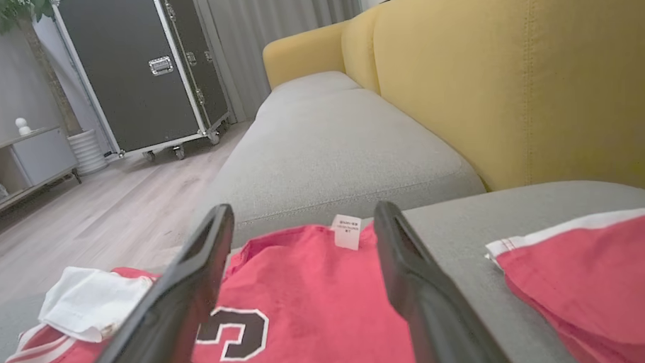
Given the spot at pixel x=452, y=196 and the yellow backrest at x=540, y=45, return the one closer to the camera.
yellow backrest at x=540, y=45

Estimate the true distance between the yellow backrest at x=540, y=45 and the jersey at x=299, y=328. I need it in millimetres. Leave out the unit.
485

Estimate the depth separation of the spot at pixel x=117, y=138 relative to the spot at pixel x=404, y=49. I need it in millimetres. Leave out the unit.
1515

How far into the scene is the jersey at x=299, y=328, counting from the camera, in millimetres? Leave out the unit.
249

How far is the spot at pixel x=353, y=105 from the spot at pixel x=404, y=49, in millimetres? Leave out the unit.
237

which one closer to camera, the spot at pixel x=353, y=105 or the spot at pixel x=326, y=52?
spot at pixel x=353, y=105

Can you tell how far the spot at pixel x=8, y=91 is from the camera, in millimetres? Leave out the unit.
2562

